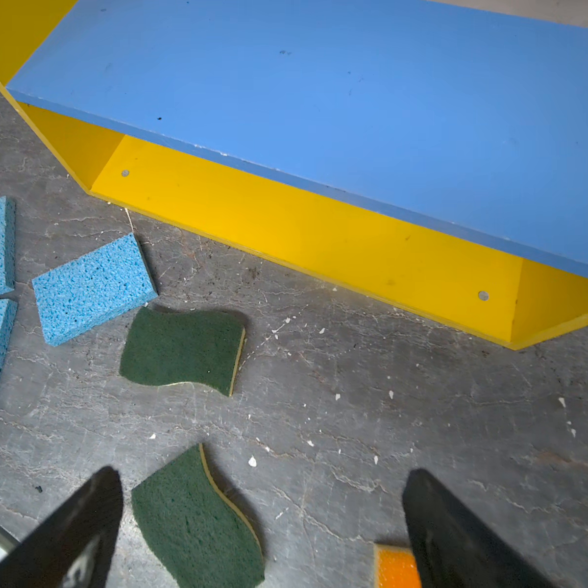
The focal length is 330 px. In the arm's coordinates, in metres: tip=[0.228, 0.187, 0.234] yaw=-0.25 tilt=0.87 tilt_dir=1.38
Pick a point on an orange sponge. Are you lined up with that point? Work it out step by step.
Orange sponge: pixel (391, 567)
Where the gripper would land if lowered vertically: (283, 457)
Gap right in the image ≈ 0.084 m
Gap up in the image ≈ -0.071 m
Image right, in the arm's axes = (cos(yaw), sin(yaw)) = (cos(-0.25), sin(-0.25)) = (0.969, -0.247)
Image up, in the arm's axes = (-sin(yaw), cos(yaw)) = (0.247, 0.969)
Move = gap right × image right + gap up × image up = 0.084 × (0.969, -0.247) + (-0.071) × (0.247, 0.969) = (0.064, -0.090) m
New position = tip + move = (0.228, 0.187) + (0.064, -0.090) = (0.292, 0.097) m
Distance to move = √(0.064² + (-0.090)²) = 0.110 m
Lined up (within 0.02 m)? 0.110 ≥ 0.02, so no
